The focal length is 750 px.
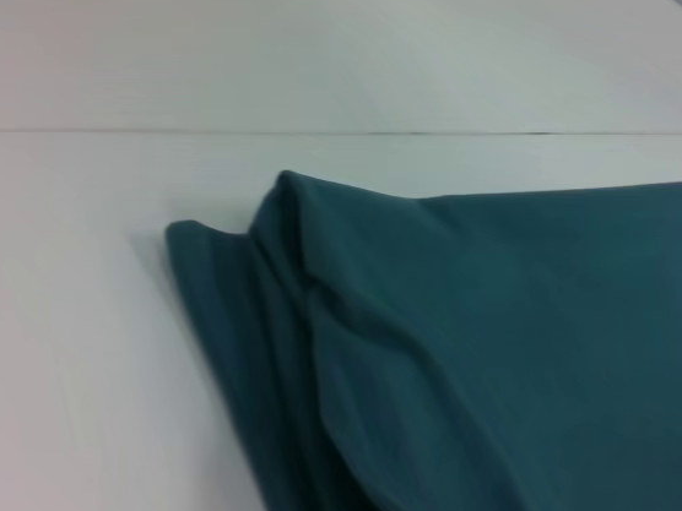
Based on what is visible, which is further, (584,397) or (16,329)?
(584,397)

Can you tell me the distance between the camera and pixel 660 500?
1.000 feet

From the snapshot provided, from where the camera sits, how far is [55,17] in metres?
0.414

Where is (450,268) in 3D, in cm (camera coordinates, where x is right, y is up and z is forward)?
(5.3, -0.7, 36.4)

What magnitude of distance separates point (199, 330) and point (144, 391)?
32mm

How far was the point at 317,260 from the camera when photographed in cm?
29.5

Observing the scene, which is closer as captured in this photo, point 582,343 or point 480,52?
point 582,343

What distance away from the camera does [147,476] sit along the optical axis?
236mm

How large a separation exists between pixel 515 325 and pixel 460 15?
37.1cm

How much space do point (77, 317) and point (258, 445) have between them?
0.083 m

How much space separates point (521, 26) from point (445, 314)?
0.420 metres

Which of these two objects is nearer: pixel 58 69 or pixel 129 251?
pixel 129 251

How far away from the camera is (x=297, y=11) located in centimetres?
53.1

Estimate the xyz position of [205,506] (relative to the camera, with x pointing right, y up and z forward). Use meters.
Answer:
(-0.043, -0.080, 0.236)

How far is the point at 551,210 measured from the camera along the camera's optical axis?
439 millimetres

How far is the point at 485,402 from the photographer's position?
1.001ft

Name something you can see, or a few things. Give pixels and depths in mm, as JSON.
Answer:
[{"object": "shirt", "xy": [465, 368], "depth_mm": 316}]

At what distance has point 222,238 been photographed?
0.319 meters
